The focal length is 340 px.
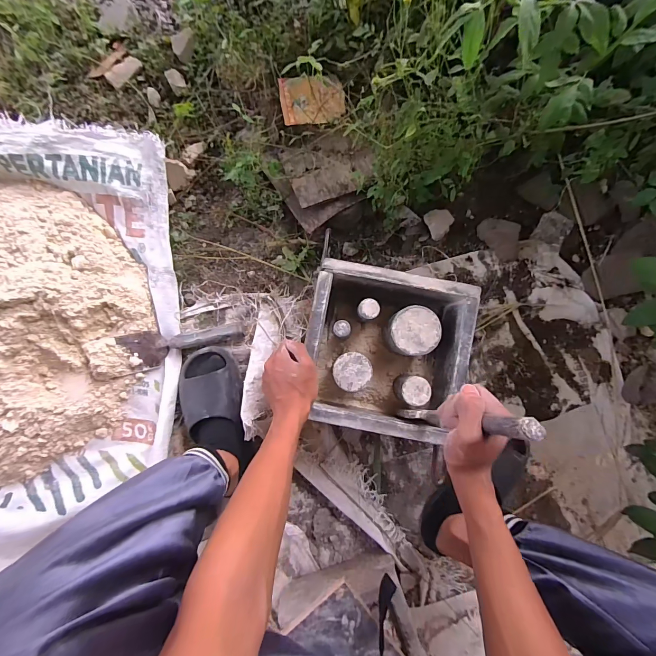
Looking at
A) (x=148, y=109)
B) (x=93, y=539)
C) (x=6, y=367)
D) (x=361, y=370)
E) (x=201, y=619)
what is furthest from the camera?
(x=148, y=109)

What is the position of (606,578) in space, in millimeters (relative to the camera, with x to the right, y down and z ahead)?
(294, 264, 355)

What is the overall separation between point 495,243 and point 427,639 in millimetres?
726

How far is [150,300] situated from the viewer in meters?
0.632

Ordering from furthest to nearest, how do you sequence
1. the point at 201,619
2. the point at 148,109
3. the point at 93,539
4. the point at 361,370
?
the point at 148,109, the point at 361,370, the point at 93,539, the point at 201,619

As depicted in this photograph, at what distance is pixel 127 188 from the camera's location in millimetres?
624

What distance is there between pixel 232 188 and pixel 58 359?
0.445 metres

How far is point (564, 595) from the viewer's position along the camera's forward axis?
367 mm

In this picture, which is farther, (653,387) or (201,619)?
(653,387)

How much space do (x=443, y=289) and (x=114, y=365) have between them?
1.874 feet

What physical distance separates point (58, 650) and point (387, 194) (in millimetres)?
613

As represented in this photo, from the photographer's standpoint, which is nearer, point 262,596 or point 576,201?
point 262,596

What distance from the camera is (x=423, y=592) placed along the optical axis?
0.608 meters

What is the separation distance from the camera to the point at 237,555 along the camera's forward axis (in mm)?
254

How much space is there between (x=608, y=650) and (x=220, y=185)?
2.720 ft

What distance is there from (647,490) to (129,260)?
102.1cm

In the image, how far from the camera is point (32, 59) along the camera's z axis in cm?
64.6

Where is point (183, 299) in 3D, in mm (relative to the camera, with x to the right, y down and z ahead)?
(-268, -51, 639)

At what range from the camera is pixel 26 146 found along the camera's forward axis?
1.942 feet

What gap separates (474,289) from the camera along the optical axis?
510mm

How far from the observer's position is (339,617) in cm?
46.1

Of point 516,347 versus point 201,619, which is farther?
point 516,347

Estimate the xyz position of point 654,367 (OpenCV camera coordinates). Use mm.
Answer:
(579, 71, 604)
